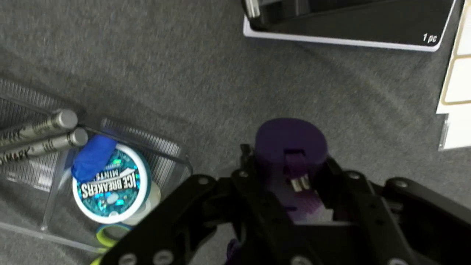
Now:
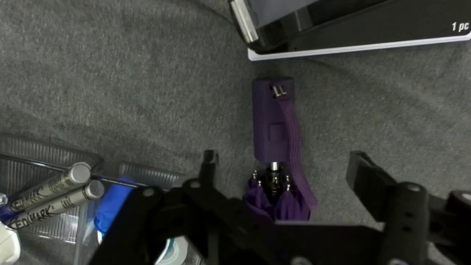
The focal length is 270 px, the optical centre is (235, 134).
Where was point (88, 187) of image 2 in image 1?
[73, 134]
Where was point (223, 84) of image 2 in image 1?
[215, 54]
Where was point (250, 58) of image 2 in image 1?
[244, 33]
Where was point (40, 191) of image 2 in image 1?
[22, 131]
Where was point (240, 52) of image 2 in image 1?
[235, 25]
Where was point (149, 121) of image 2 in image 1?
[137, 79]
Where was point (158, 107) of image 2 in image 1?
[148, 66]
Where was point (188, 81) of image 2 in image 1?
[182, 46]
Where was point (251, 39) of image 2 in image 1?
[254, 14]
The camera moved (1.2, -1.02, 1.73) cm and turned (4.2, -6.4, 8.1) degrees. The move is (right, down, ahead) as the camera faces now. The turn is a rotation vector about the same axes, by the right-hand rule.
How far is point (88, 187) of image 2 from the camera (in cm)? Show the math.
Same point in image 1: (73, 134)
Lens distortion: small
Corrected for the turn = (73, 134) rotated by (-4.2, 6.4, -8.1) degrees = (114, 173)
Parallax in x = 114 − 88 = 26 px
Pixels from centre = 114 − 235 = -121 px
Depth = (focal length × move right − pixels from centre × move ahead) ÷ parallax = (270 × 1.2 − (-121) × 1.73) ÷ 26 = (324 − (-209.33)) ÷ 26 = 533.33 ÷ 26 = 20.5 cm
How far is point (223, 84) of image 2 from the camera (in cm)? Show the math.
Same point in image 1: (215, 54)
Lens distortion: small
Corrected for the turn = (215, 54) rotated by (-4.2, 6.4, -8.1) degrees = (236, 77)
Parallax in x = 236 − 223 = 13 px
Pixels from centre = 236 − 235 = 1 px
Depth = (focal length × move right − pixels from centre × move ahead) ÷ parallax = (270 × 1.2 − 1 × 1.73) ÷ 13 = (324 − 1.73) ÷ 13 = 322.27 ÷ 13 = 24.8 cm
